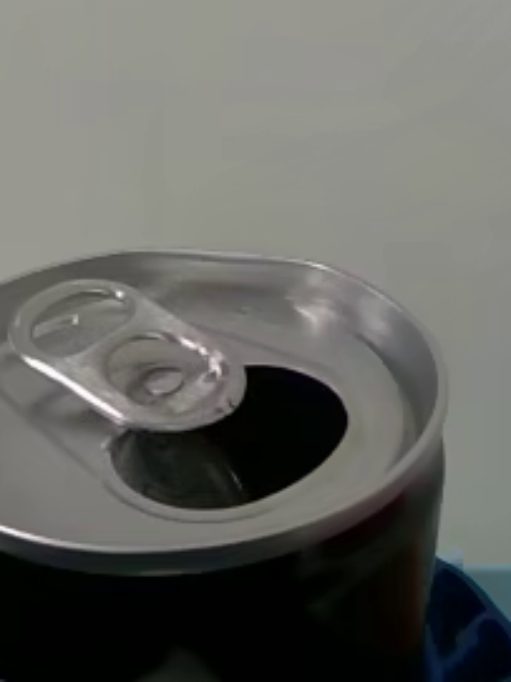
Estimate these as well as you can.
1. Could you estimate how far the surface at <494, 109> is from the camera? In centimetres, please.
27.0
2. When you look at this picture and think about how far things are from the camera, which would you say is nearer, the surface at <187, 1> or the surface at <28, 202>?
surface at <187, 1>
3. Estimate the camera's range to the surface at <217, 154>. In centimetres, please.
33.8
